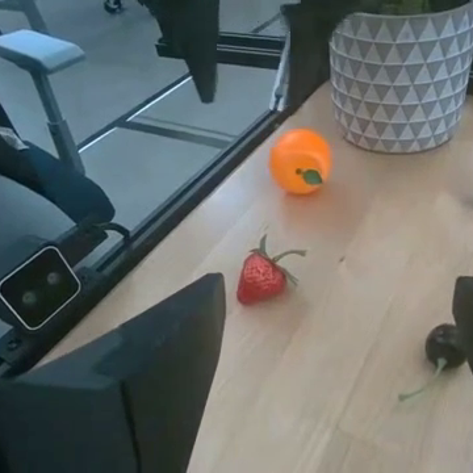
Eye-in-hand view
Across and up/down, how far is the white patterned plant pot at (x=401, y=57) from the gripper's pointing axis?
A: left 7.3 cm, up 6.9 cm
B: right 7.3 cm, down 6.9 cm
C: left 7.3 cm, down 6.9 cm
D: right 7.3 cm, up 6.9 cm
D
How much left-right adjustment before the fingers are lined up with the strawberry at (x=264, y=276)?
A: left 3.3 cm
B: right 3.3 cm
A
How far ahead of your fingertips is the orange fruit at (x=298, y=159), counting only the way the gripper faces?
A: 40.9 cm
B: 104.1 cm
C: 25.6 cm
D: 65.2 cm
C
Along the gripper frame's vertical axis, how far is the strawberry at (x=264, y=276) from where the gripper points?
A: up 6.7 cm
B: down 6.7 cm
B
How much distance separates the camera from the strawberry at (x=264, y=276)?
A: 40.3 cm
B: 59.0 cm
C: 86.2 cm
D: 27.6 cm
D
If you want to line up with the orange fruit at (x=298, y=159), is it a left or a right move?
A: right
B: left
B
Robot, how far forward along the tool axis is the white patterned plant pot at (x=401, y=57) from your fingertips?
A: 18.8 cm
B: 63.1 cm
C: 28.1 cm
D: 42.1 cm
C
